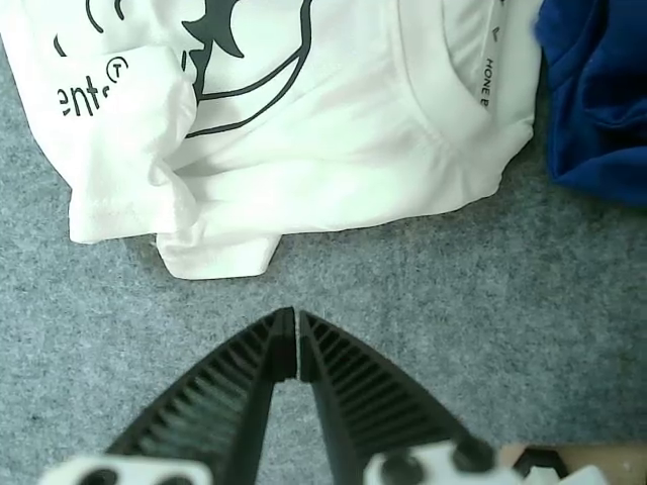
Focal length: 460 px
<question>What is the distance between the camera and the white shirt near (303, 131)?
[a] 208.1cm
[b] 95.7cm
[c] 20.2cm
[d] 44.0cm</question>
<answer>c</answer>
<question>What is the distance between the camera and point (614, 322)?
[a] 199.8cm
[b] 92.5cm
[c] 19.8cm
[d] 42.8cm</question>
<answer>c</answer>
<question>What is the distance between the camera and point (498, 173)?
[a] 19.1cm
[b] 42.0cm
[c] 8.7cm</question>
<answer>a</answer>
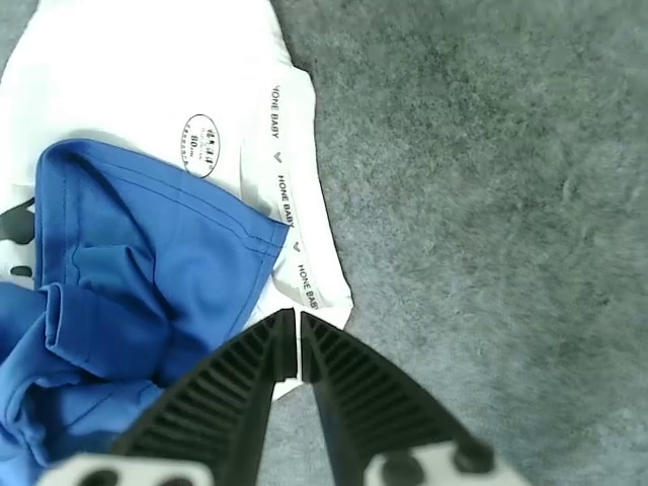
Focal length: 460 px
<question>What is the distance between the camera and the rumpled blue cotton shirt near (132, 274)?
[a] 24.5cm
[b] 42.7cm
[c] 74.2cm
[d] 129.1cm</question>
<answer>a</answer>
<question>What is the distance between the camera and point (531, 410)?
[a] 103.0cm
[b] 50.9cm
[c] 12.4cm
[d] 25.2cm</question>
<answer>d</answer>
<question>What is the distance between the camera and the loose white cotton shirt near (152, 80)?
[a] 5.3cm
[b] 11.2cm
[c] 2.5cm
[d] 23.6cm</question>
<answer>d</answer>
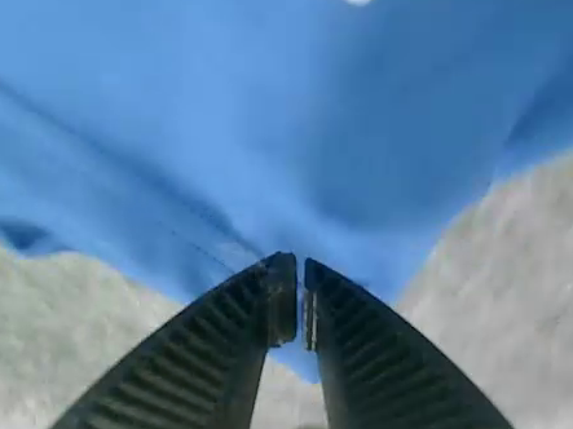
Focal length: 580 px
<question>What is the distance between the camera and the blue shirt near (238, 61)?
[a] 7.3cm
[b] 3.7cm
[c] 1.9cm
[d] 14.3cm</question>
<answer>d</answer>
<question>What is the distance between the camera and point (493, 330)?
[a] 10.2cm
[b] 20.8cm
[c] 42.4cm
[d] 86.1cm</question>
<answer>b</answer>
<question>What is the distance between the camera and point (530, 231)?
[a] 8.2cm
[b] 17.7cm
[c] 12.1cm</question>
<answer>b</answer>
